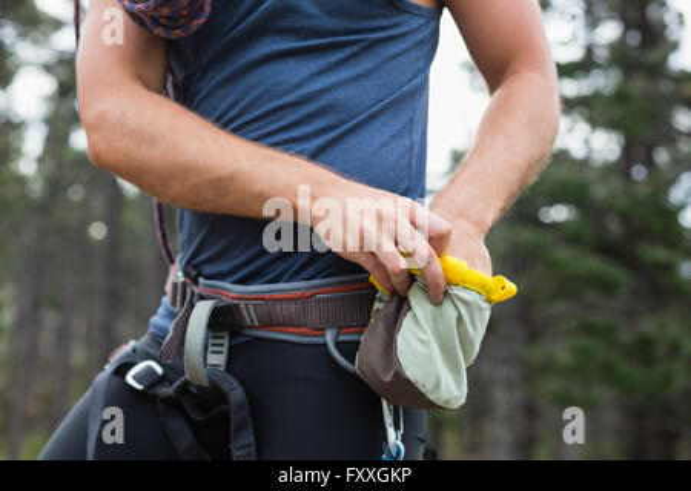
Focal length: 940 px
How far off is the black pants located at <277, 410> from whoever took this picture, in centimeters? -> 109.0
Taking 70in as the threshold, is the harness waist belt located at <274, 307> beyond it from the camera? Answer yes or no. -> no
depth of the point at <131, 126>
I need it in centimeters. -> 102.6
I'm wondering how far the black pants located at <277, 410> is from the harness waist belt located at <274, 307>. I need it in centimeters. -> 11.9
